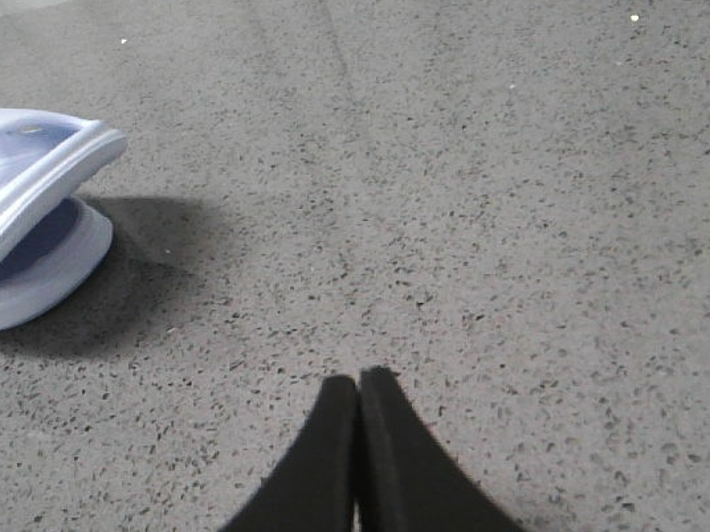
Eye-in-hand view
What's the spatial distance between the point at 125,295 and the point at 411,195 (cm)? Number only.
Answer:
13.4
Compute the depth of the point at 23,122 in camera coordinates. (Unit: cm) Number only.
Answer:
26.0
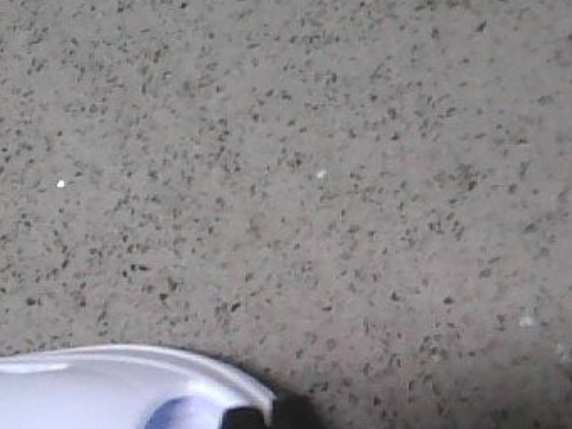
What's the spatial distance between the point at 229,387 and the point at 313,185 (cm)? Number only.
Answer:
7.0
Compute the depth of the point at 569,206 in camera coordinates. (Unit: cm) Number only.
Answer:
21.7
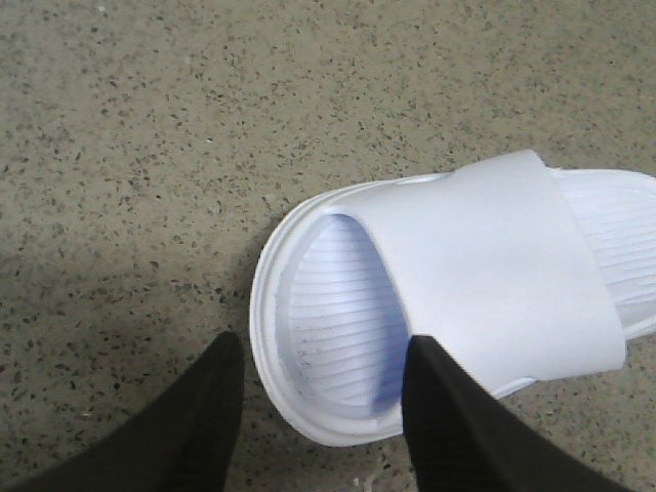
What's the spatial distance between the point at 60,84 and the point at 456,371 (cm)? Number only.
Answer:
19.7
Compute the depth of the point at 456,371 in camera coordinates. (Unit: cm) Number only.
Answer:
9.6
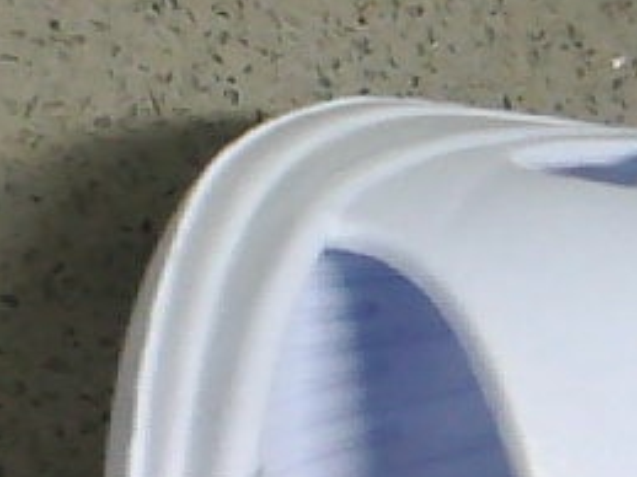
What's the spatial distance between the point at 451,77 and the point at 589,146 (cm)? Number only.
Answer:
8.6
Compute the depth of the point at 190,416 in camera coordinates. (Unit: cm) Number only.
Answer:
10.6
